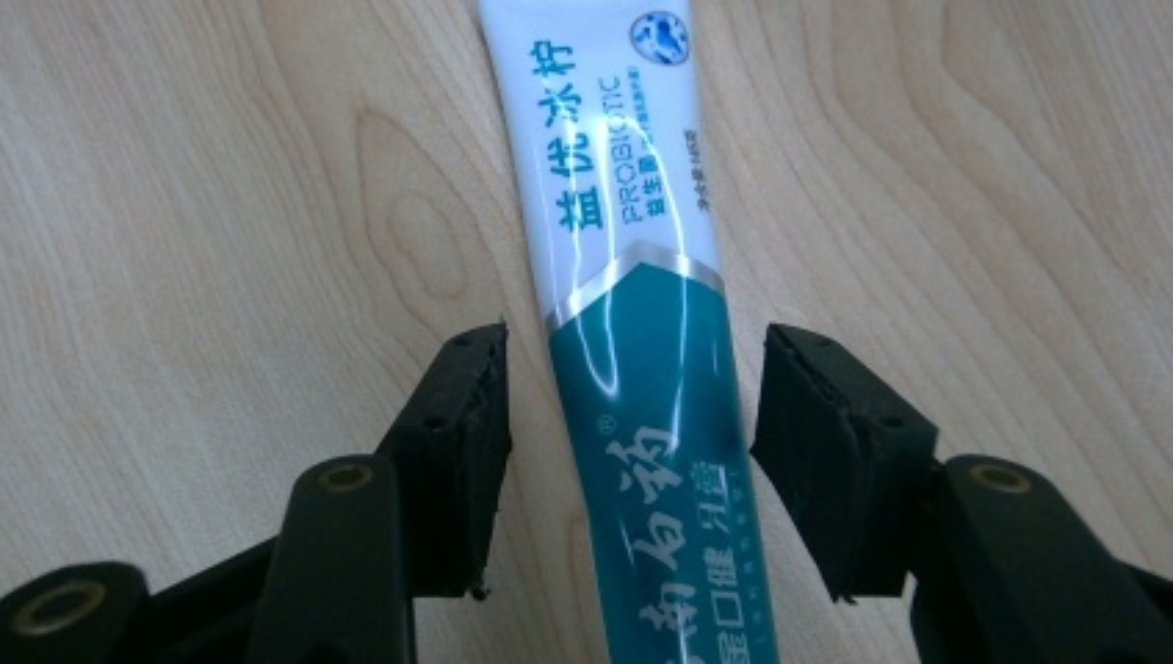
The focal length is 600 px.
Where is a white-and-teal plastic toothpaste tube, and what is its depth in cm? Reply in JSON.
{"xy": [593, 56], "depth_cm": 11.5}
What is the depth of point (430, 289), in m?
0.129
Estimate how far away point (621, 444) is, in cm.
10.7
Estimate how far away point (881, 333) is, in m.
0.131
